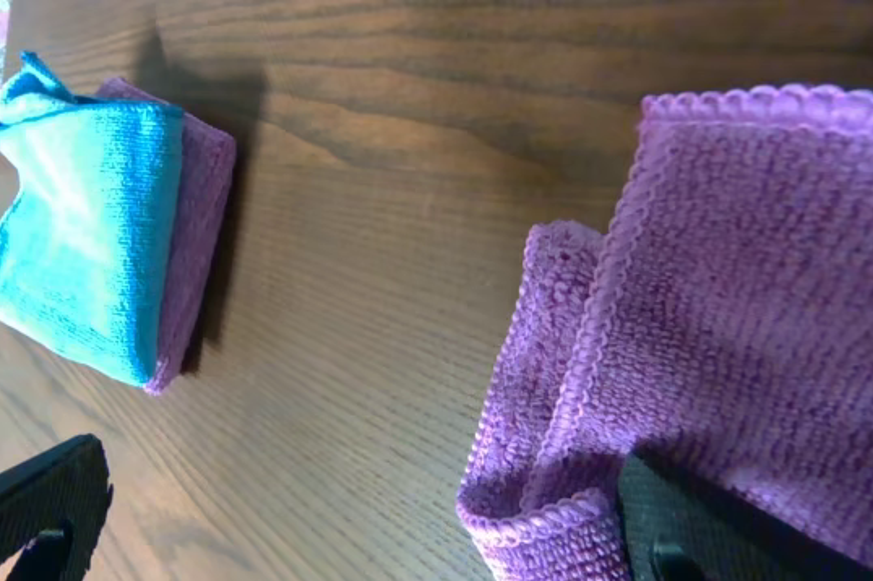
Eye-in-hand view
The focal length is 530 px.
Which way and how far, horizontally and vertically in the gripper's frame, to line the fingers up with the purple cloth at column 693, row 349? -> 5.8 cm to the right; 2.4 cm up
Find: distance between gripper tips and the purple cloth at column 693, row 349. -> 6.3 cm
